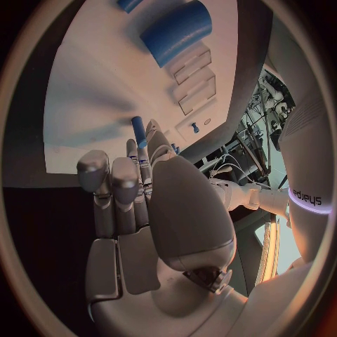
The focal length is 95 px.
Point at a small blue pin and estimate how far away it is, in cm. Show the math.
Location: (137, 130)
Opposite edges: (135, 116), (143, 147)
Size in pixels = sqrt((143 - 135)^2 + (147 - 116)^2) = 32 px
Actual size: about 4.5 cm
Distance from the camera = focal length * actual size / size in pixels = 95 * 4.5 / 32 = 13.4 cm
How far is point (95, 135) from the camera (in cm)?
12.7
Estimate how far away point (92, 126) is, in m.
0.11
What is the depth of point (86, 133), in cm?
11.3
